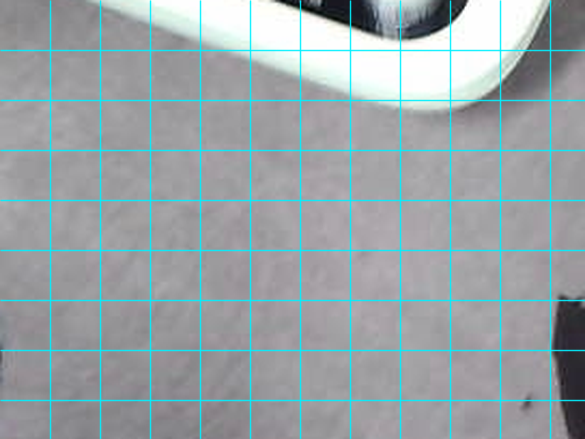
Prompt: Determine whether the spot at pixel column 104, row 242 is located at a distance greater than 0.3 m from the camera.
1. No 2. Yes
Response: 2

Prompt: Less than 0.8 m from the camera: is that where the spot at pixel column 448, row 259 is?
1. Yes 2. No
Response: 1

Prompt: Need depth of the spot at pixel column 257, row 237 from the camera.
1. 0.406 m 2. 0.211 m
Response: 1

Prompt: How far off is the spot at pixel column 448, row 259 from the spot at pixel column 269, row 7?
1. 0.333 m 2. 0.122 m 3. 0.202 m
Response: 2

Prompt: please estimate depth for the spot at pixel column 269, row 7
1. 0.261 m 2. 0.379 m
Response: 2

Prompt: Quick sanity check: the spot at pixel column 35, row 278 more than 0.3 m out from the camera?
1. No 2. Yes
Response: 2

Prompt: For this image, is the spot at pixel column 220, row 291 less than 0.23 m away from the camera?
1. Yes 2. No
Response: 2

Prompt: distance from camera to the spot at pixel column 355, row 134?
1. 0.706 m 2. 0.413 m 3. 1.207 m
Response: 2

